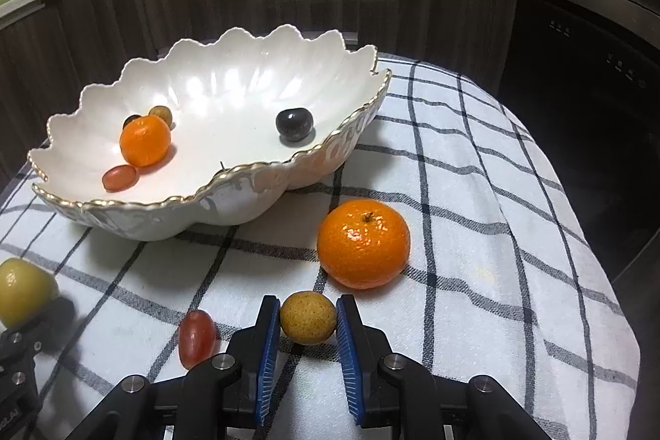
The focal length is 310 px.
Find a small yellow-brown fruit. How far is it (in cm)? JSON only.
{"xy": [307, 316], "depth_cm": 10.4}
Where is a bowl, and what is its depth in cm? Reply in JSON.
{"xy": [215, 203], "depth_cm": 12.3}
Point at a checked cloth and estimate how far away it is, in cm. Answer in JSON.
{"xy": [475, 227], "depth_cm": 16.7}
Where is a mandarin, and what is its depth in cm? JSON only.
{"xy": [145, 140], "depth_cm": 20.4}
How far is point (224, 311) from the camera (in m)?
0.147
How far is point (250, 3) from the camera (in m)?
0.616
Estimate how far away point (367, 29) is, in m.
0.643
